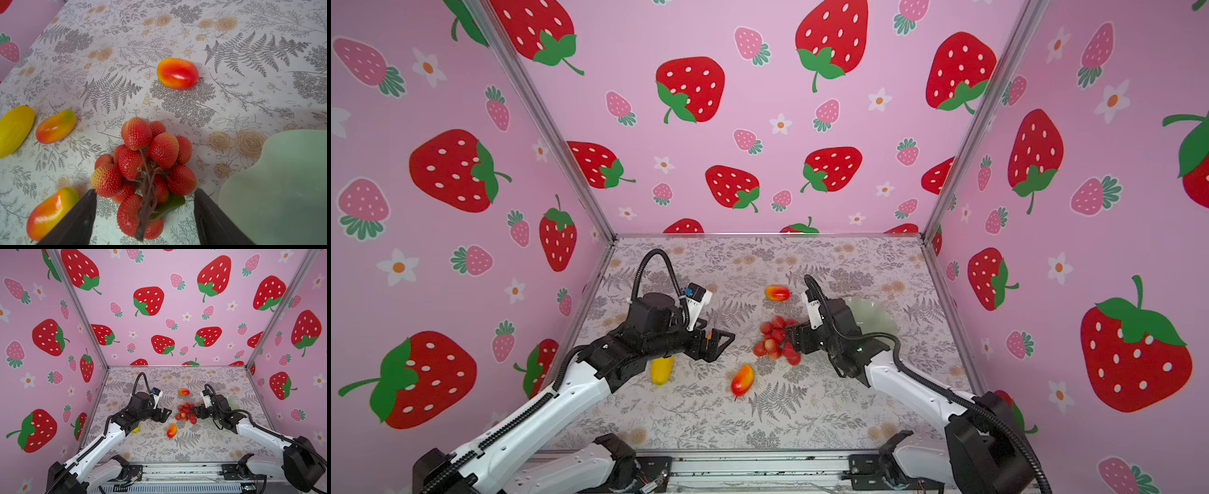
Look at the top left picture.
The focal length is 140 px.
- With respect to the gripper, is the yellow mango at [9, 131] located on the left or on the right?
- Looks like left.
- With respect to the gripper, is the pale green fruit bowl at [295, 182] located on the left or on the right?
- Looks like right.
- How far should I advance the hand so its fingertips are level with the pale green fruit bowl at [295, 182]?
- Looks like 0.043 m.
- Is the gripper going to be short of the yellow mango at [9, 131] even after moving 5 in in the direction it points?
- Yep
